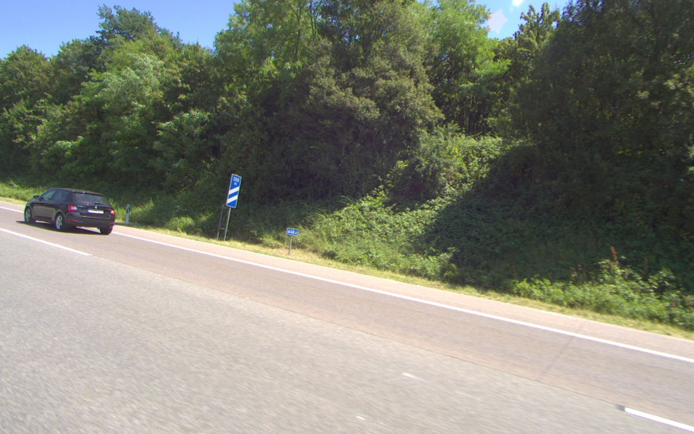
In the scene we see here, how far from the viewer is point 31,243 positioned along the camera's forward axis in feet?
37.0

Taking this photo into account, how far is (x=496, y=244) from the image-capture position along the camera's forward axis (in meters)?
16.1

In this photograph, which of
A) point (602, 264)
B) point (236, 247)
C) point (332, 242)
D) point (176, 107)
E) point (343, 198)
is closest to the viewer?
point (602, 264)

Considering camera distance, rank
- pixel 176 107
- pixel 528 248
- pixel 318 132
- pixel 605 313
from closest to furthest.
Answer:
pixel 605 313 → pixel 528 248 → pixel 318 132 → pixel 176 107

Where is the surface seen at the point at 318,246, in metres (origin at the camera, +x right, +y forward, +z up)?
(-1.25, 19.23, -1.28)

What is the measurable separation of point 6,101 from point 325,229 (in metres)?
47.7

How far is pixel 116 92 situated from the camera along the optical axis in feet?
104

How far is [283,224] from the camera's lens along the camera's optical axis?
21.8 m

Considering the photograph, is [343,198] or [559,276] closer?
[559,276]

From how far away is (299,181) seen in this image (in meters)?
24.5

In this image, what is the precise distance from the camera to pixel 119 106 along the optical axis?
30.9 metres

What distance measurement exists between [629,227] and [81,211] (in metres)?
18.5

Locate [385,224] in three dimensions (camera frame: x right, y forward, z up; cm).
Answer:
(177, 1955, -33)

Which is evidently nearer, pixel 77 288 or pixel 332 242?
pixel 77 288

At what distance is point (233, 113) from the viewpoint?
96.0 ft

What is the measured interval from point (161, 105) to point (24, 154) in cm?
2408

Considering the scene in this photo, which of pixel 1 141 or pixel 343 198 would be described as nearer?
pixel 343 198

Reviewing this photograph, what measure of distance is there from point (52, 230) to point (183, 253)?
17.9 feet

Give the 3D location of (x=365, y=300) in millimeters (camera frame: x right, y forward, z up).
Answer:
(396, 8975, -1699)

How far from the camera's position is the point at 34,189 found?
37109 mm

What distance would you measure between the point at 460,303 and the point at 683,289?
715 centimetres

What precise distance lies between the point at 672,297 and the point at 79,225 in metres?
18.1

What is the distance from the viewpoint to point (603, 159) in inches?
609
